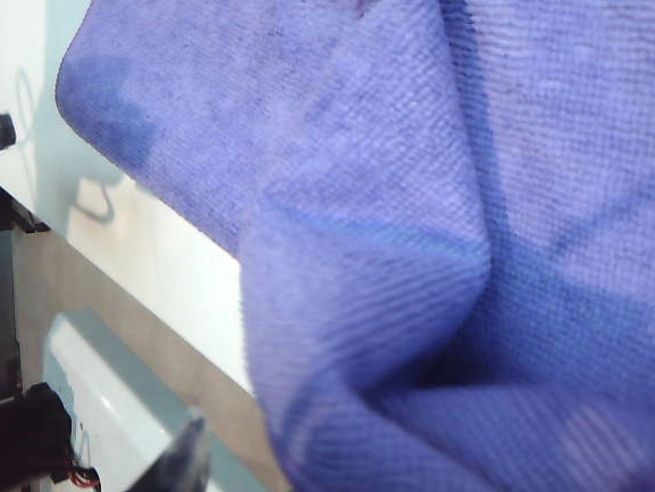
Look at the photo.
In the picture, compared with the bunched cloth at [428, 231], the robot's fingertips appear lower.
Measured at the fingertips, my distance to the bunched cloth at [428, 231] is 1.9 in.
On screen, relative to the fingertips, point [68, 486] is lower.
